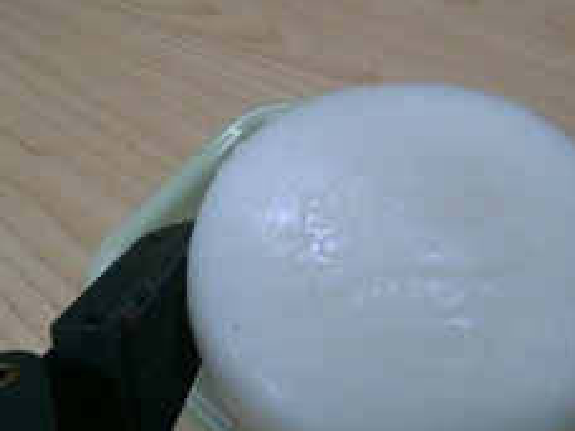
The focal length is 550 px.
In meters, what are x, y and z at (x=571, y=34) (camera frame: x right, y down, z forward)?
(0.109, -0.070, 0.202)

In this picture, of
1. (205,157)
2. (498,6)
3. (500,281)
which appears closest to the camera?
(500,281)

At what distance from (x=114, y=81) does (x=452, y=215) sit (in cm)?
19.5

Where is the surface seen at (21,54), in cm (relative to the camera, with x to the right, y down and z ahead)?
(-11.5, -7.0, 25.7)

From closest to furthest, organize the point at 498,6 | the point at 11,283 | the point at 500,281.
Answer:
the point at 500,281
the point at 11,283
the point at 498,6

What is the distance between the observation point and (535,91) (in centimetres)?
19.0

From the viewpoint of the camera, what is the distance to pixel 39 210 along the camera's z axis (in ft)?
0.67

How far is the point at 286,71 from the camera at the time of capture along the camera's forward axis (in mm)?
219

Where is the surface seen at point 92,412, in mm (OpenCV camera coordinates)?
(-24, 24, 70)

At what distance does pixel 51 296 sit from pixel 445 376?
153mm

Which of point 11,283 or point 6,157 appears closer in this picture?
point 11,283

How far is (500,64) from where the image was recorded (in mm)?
200

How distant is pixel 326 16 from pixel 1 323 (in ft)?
0.55

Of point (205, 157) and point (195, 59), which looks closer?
point (205, 157)

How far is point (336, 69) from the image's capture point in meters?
0.21

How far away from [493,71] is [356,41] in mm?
56

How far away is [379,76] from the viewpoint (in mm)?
208

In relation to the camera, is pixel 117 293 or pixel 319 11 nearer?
pixel 117 293

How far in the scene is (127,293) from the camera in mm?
74

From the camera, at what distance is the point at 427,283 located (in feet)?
0.22

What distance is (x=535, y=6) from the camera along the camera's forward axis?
0.699 feet

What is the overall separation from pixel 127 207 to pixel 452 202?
0.15 metres
